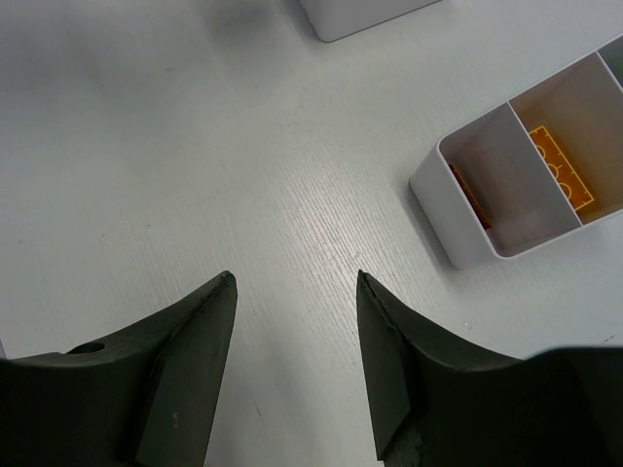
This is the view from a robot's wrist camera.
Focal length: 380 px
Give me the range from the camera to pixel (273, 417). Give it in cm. 28.7 cm
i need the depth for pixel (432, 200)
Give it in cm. 29.8 cm
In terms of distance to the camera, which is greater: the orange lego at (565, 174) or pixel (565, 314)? pixel (565, 314)
